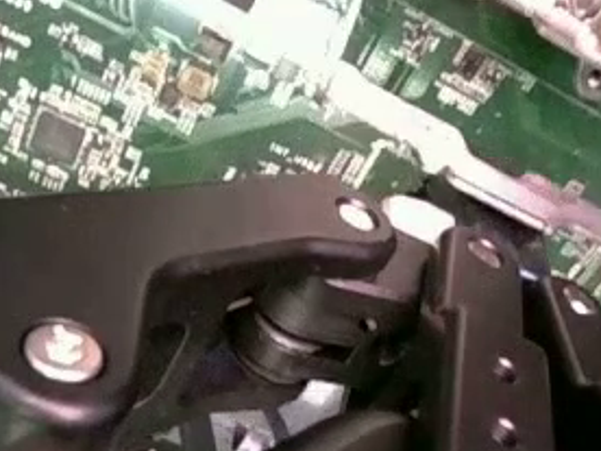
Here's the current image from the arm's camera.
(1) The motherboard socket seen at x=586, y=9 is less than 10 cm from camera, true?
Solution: No.
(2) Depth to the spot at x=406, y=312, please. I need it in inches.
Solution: 4.6 in.
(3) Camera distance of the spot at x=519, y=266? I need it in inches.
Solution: 5.1 in.
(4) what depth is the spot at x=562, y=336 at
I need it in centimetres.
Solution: 11.4 cm.
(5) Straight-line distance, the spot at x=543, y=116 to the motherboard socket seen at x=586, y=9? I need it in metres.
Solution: 0.027 m.
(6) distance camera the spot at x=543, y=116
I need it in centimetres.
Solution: 19.3 cm.
